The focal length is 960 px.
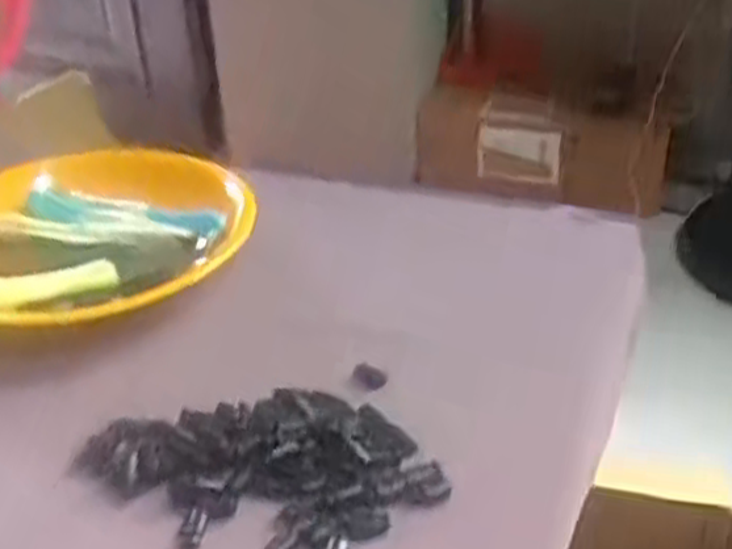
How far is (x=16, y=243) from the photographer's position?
0.685m

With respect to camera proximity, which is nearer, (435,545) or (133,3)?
(435,545)

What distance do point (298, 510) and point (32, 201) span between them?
1.252ft

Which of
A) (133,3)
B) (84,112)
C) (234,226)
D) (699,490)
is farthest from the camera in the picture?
(133,3)

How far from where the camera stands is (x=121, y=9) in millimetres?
1995

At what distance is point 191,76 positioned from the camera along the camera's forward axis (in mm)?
1918

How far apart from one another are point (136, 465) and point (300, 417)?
0.297 feet

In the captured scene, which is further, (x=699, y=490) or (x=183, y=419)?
(x=699, y=490)

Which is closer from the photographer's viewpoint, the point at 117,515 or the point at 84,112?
the point at 117,515

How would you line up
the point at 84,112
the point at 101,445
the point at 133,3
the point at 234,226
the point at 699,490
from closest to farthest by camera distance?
the point at 101,445 → the point at 234,226 → the point at 699,490 → the point at 84,112 → the point at 133,3

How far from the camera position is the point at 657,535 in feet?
2.891

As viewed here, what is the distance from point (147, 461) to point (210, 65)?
145.2 cm

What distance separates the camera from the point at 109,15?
6.699ft

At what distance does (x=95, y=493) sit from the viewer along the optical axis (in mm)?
491

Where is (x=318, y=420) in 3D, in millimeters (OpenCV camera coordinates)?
(-26, 79, 519)

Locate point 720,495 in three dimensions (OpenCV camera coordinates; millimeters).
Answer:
(323, 202, 878)

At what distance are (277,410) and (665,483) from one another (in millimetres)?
483

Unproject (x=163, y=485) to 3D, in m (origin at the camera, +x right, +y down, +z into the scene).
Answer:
(-0.104, 0.108, 0.491)

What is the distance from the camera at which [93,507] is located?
48.4 cm

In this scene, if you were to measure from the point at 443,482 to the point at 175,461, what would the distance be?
0.140 meters

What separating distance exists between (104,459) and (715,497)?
0.597 m

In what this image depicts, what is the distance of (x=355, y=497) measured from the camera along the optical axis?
0.484 metres

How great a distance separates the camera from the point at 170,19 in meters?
1.867
